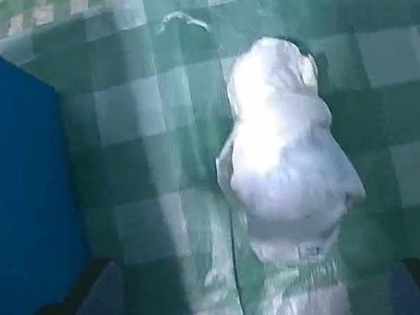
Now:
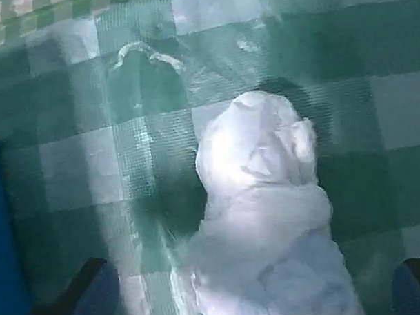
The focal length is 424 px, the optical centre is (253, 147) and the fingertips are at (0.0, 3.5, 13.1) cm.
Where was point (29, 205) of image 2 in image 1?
[83, 143]
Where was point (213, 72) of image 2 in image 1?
[238, 33]
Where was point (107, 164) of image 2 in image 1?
[152, 104]
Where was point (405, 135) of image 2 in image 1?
[386, 75]
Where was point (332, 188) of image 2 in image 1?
[331, 105]
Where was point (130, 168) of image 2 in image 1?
[171, 105]
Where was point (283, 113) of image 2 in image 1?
[292, 53]
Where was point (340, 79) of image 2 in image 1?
[334, 35]
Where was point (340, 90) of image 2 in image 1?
[334, 43]
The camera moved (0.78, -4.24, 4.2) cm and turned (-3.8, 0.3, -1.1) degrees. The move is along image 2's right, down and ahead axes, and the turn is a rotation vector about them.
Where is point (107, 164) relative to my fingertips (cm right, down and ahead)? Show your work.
In image 1: (152, 104)
Lens distortion: small
Corrected for the turn = (152, 104) rotated by (3.8, -0.3, 1.1) degrees = (150, 73)
Disparity in y = 73 − 164 = -91 px
Pixels from centre = 73 − 147 = -74 px
Depth = (focal length × move down − pixels from centre × move ahead) ÷ disparity = (424 × (-4.24) − (-74) × 4.2) ÷ (-91) = (-1797.76 − (-310.8)) ÷ (-91) = -1486.96 ÷ (-91) = 16.3 cm
Right of the camera ≈ -5.9 cm
Down from the camera ≈ 0.7 cm
From the fingertips = (right, down, depth) − fingertips = (-5.9, 0.7, 16.3) − (0.0, 3.5, 13.1) = (-5.9, -2.8, 3.2) cm
Between the fingers? no
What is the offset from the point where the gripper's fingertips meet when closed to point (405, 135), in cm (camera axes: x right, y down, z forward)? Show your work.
In image 1: (386, 75)
Lens distortion: small
Corrected for the turn = (386, 75) rotated by (3.8, -0.3, 1.1) degrees = (387, 48)
Disparity in y = 48 − 135 = -87 px
Pixels from centre = 48 − 147 = -99 px
Depth = (focal length × move down − pixels from centre × move ahead) ÷ disparity = (424 × (-4.24) − (-99) × 4.2) ÷ (-87) = (-1797.76 − (-415.8)) ÷ (-87) = -1381.96 ÷ (-87) = 15.9 cm
Right of the camera ≈ 6.0 cm
Down from the camera ≈ -0.5 cm
From the fingertips = (right, down, depth) − fingertips = (6.0, -0.5, 15.9) − (0.0, 3.5, 13.1) = (6.0, -4.0, 2.8) cm
Between the fingers? no
